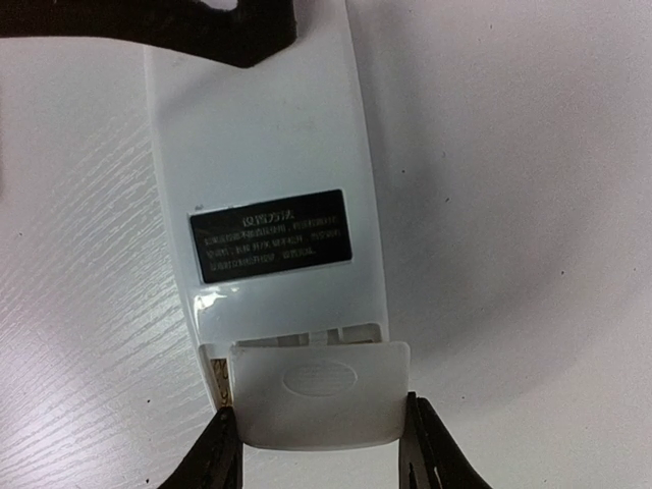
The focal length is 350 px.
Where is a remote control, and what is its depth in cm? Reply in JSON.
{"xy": [270, 154], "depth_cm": 7.8}
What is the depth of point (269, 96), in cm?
7.5
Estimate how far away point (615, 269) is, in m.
0.109
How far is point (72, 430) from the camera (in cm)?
11.2
